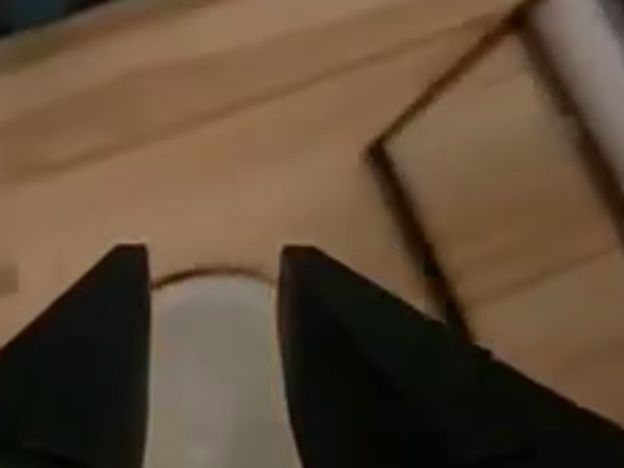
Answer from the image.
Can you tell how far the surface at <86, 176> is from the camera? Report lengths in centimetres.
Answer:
The range from the camera to the surface at <86, 176> is 37.1cm.
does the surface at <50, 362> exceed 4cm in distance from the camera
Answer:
Yep.
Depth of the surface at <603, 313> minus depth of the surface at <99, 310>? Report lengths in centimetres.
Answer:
The surface at <603, 313> is more remote from the camera than the surface at <99, 310> by 31.7cm.
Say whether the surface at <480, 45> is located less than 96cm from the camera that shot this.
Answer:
Yep.
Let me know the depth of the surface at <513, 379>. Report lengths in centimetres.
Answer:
Seen from the camera, the surface at <513, 379> lies at a depth of 7.6cm.
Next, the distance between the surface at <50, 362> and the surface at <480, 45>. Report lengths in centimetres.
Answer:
The distance separating the surface at <50, 362> and the surface at <480, 45> is roughly 36.9cm.
